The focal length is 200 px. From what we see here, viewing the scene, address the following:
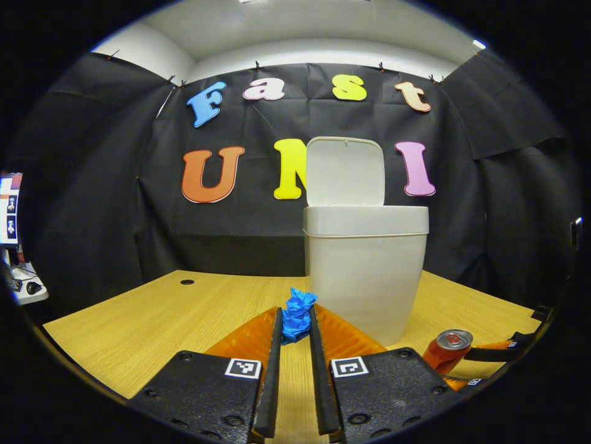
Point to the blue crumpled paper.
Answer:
[297, 313]

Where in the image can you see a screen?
(7, 209)

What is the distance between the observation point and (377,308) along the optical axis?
0.797 feet

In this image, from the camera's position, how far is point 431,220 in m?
0.716

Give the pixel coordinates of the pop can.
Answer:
(447, 351)

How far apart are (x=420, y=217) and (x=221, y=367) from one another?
0.918 feet

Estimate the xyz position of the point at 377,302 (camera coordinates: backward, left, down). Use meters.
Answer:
(-0.241, -0.116, 0.129)

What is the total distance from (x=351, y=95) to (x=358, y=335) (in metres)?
1.052

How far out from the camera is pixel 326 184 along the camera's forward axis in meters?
0.416

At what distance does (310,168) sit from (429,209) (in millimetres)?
642

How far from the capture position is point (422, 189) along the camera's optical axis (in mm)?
702

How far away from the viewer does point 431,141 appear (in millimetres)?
696

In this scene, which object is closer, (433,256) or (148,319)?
(148,319)

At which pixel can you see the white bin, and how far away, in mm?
[364, 272], 235 mm

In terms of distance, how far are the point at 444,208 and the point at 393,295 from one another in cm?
71.6

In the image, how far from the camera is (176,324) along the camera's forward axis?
1.026ft

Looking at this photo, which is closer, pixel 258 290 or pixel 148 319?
pixel 148 319

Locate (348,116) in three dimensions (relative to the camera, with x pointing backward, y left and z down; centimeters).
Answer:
(-75.5, -23.8, -54.4)

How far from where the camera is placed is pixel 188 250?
0.738 metres

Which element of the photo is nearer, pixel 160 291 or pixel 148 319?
pixel 148 319

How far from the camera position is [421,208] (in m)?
0.234
